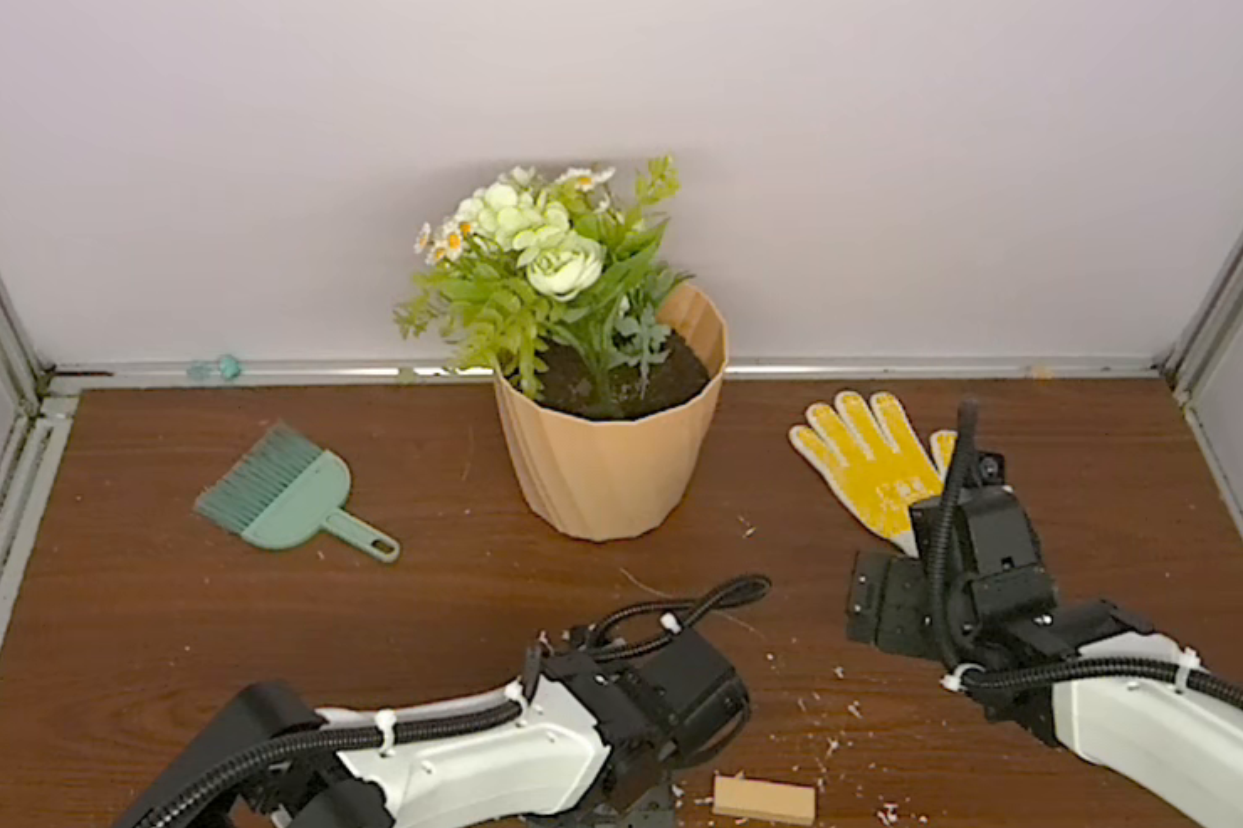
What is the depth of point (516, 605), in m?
1.068
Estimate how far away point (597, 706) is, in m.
0.677
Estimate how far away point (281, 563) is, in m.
1.098
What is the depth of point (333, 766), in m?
0.530
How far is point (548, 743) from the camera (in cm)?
62.7
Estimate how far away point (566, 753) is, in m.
0.633
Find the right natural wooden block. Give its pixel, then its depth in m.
(775, 800), 0.932 m
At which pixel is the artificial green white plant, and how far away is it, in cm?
(576, 299), 87.6 cm
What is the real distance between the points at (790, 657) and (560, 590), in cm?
20.6
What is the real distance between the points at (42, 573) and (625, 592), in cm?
52.6
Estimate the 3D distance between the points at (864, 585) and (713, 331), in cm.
27.8
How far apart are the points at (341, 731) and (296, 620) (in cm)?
54.9
